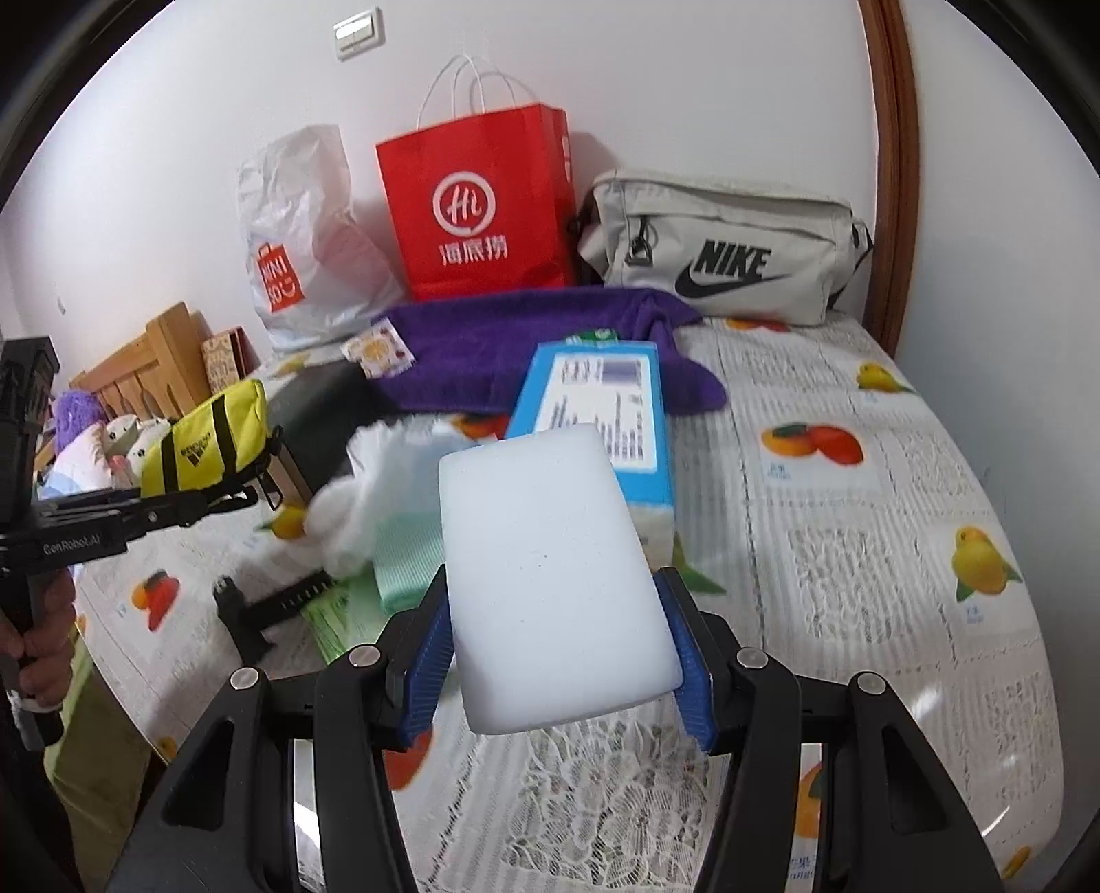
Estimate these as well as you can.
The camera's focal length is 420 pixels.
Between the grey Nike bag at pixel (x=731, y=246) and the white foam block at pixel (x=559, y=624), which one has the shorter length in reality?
the white foam block
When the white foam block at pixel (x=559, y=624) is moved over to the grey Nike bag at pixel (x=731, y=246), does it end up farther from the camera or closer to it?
farther
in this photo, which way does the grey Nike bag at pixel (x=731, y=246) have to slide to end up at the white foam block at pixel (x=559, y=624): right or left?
left
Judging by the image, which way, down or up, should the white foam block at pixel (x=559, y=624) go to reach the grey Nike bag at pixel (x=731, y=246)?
up
